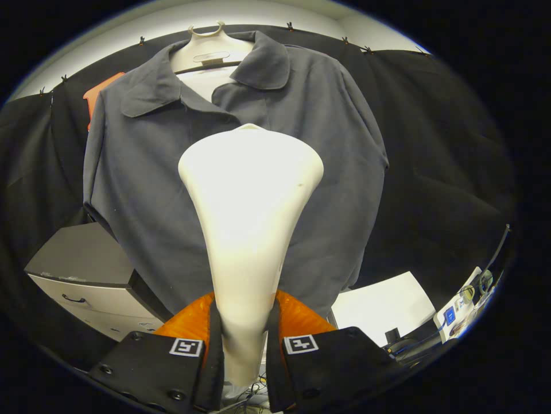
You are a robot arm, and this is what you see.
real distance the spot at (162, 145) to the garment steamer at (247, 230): 19.5 cm
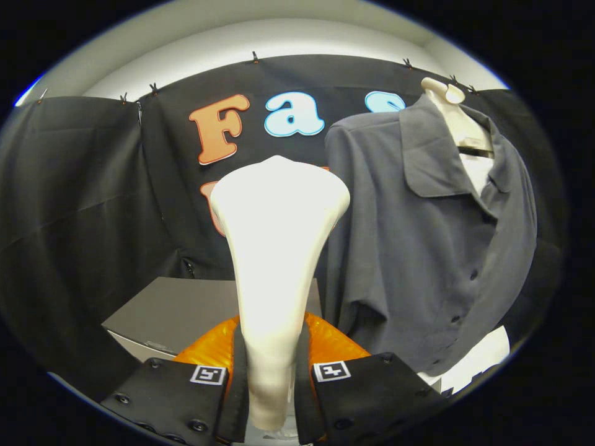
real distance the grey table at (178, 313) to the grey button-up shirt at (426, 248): 53.0 cm
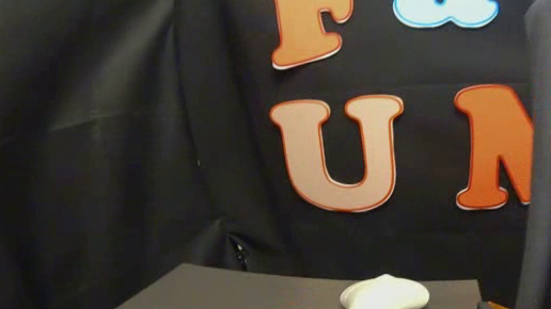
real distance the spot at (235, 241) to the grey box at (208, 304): 64.2 cm
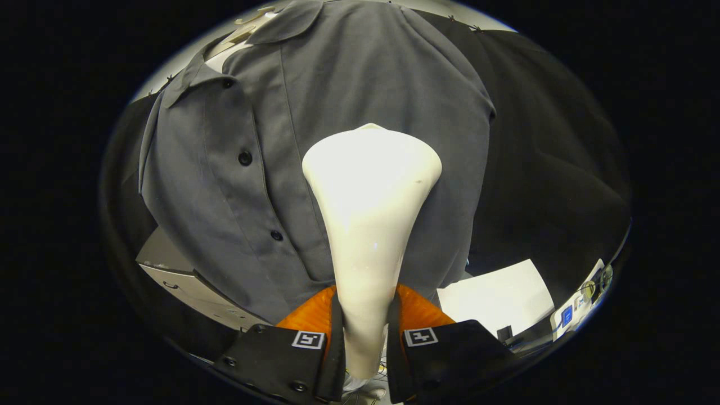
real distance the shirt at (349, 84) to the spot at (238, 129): 11.9 cm
